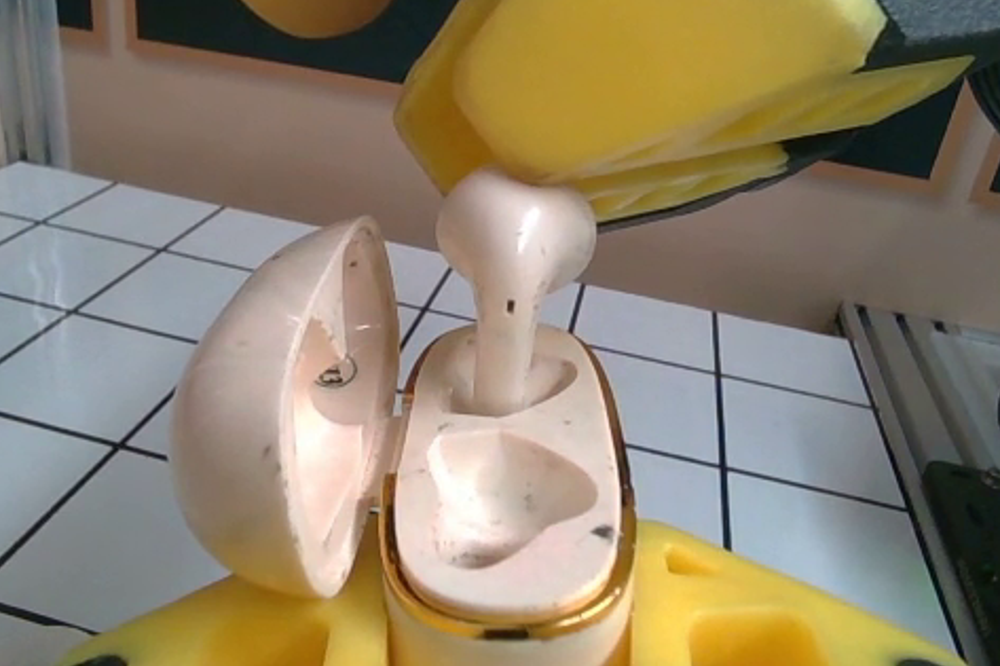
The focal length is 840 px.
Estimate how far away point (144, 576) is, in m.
0.344
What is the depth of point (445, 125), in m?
0.095
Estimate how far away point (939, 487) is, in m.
0.451
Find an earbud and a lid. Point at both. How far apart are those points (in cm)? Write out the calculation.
Earbud: pixel (521, 239), depth ≈ 8.2 cm
Lid: pixel (282, 423), depth ≈ 6.4 cm
Offset in the image plane ≈ 2.4 cm
Depth offset = 8.2 - 6.4 = 1.8 cm
Total distance = √(offset in the image plane² + depth offset²) = √(2.4² + 1.8²) = 3.0 cm
